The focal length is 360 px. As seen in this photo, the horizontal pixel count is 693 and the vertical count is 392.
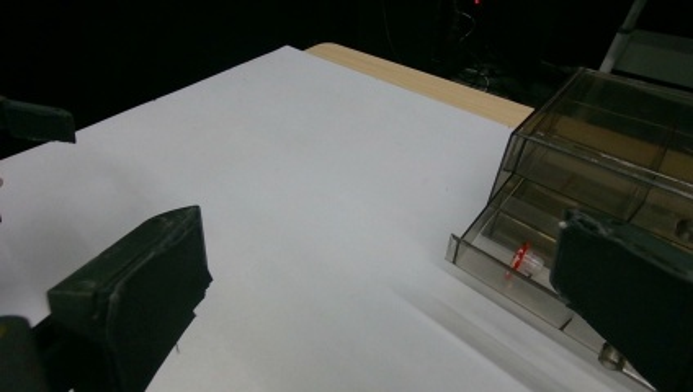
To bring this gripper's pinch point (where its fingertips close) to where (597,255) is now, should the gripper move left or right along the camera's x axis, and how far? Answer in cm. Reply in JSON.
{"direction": "right", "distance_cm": 4.4}

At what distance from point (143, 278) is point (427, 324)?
0.730 ft

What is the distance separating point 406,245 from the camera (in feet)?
0.98

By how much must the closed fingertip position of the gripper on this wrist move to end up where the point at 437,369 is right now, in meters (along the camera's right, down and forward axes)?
(0.049, 0.105, 0.113)

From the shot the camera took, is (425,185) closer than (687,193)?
No

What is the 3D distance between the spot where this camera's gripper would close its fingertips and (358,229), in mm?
201

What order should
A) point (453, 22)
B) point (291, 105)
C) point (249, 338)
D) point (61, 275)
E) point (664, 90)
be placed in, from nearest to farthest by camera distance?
point (249, 338)
point (664, 90)
point (61, 275)
point (291, 105)
point (453, 22)

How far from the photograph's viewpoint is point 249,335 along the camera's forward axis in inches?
9.69

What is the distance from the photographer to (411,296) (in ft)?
0.86

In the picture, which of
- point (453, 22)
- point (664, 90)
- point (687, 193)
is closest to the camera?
point (687, 193)

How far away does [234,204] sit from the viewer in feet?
1.12

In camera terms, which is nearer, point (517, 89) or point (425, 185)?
point (425, 185)

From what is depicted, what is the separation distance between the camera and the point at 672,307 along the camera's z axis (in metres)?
0.06

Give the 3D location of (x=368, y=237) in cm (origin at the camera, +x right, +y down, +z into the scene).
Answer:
(1.9, 3.6, 30.6)

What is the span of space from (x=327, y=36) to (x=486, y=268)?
1.29m

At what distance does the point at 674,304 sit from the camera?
0.198 ft

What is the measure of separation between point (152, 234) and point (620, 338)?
95 millimetres

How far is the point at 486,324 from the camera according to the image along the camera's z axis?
0.25 m

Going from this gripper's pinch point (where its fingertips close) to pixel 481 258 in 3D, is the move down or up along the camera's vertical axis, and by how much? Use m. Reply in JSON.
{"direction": "down", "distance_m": 0.032}

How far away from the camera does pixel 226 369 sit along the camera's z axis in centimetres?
23.0

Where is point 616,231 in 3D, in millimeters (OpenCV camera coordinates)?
(56, 7, 72)

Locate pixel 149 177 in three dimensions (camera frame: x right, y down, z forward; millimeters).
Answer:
(-208, -19, 374)

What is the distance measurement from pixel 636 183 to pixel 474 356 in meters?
0.14

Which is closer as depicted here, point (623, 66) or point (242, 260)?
point (242, 260)

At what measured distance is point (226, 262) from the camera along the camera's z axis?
0.959 ft

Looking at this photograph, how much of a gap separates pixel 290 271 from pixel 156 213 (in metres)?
0.15

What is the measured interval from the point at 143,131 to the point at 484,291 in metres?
0.42
